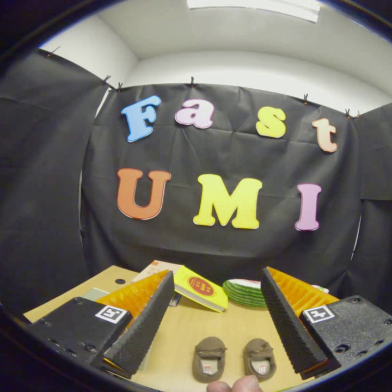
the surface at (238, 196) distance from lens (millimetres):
921
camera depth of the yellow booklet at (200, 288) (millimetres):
637
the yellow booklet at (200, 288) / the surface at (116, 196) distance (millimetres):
743
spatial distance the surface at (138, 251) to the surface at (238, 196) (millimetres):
669
